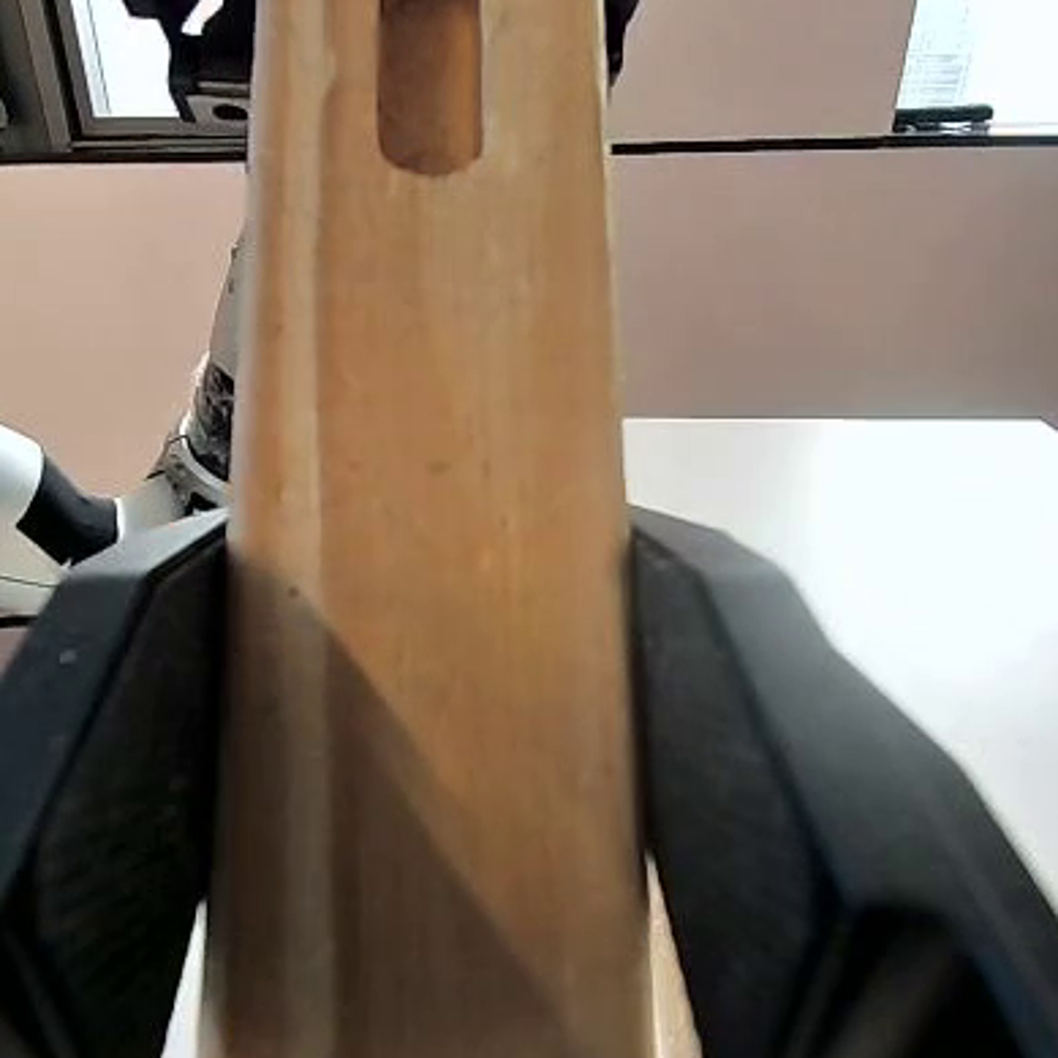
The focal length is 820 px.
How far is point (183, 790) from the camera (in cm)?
7.4
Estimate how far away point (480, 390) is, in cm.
8.7
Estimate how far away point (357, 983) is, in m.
0.075
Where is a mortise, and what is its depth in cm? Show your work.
Location: (433, 47)
Edge pixels: (379, 46), (480, 46)
Span in the image = 480 - 379 = 101 px
Real span ≈ 1.2 cm
Depth = focal length * real span / span in the image = 820 * 1.2 / 101 = 9.7 cm
